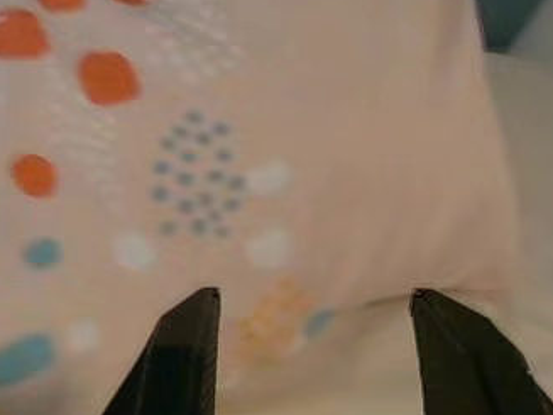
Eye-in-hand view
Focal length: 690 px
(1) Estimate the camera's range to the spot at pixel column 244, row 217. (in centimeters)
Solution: Roughly 31.9 centimeters.
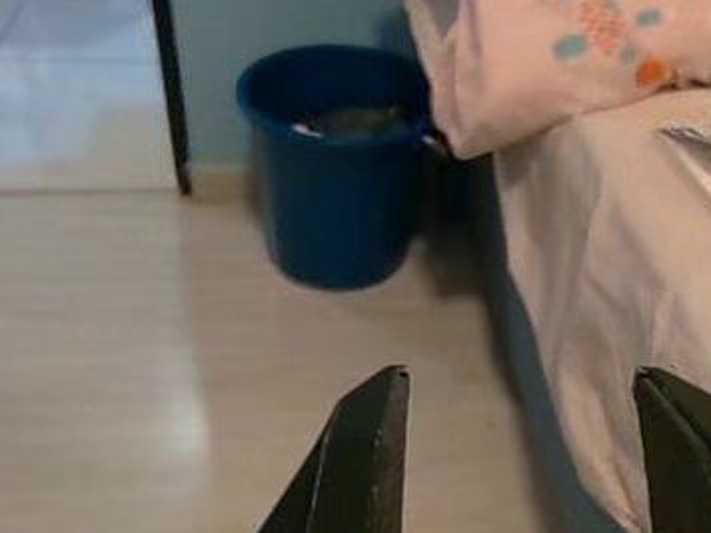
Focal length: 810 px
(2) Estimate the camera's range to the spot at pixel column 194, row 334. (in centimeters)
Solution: Roughly 118.3 centimeters.
